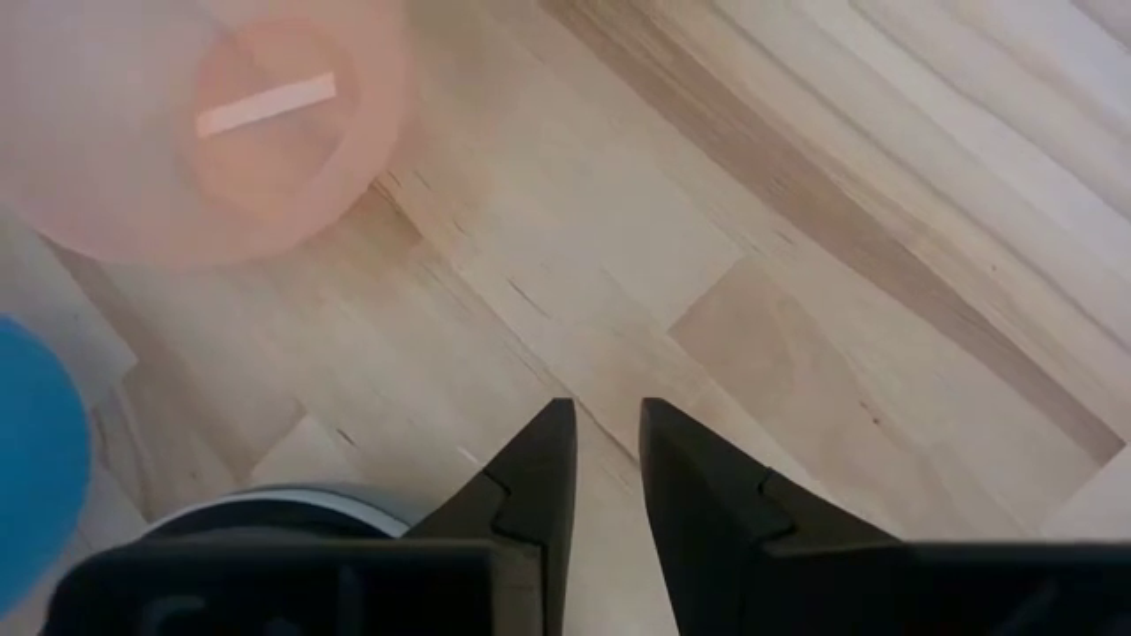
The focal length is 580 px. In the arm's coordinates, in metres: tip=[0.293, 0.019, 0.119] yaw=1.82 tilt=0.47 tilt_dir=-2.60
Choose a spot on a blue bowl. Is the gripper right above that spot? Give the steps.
Blue bowl: pixel (45, 440)
Where the gripper would land: (633, 394)
Error right in the image ≈ -0.239 m
Error up in the image ≈ -0.019 m
Image right, in the arm's axes = (cos(yaw), sin(yaw)) = (cos(1.82), sin(1.82)) = (-0.247, 0.969)
Image up, in the arm's axes = (-sin(yaw), cos(yaw)) = (-0.969, -0.247)
Move = error right × image right + error up × image up = -0.239 × (-0.247, 0.969) + (-0.019) × (-0.969, -0.247) = (0.077, -0.227) m
New position = tip + move = (0.293, 0.019) + (0.077, -0.227) = (0.370, -0.208) m
Distance to move = √(0.077² + (-0.227)²) = 0.240 m
Lined up (within 0.02 m)? 0.240 ≥ 0.02, so no
